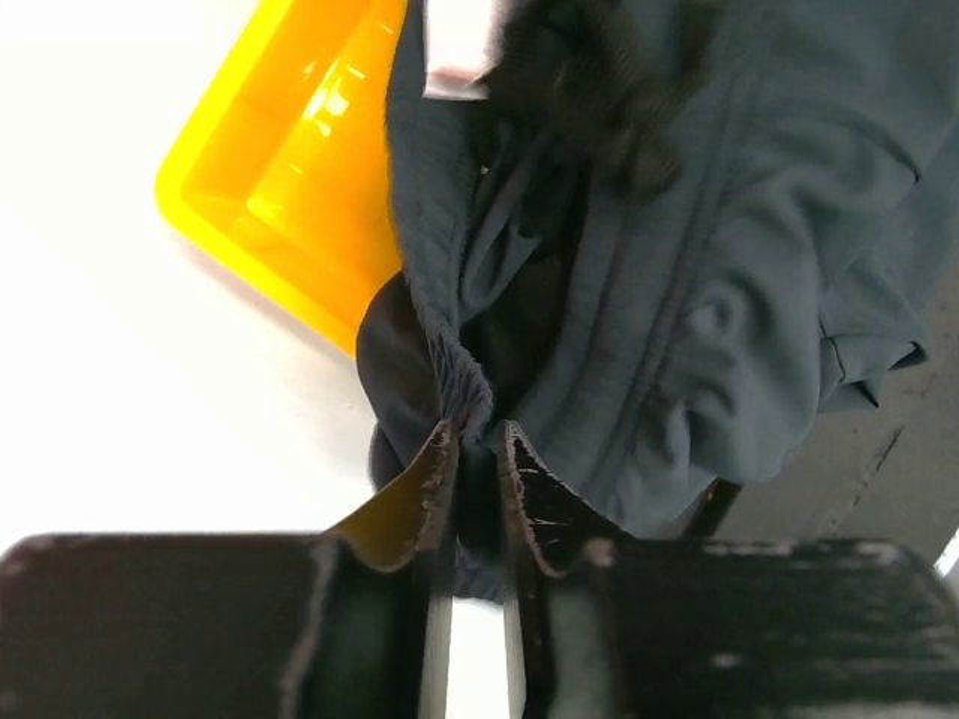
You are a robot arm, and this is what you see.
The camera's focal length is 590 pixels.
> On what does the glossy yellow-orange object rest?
The glossy yellow-orange object rests on a white surface.
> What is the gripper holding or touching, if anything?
The gripper is holding a piece of dark grey fabric between its jaws.
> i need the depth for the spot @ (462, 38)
197 millimetres
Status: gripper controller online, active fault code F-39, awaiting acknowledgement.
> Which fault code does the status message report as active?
F-39
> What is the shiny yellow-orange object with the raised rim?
A plastic container
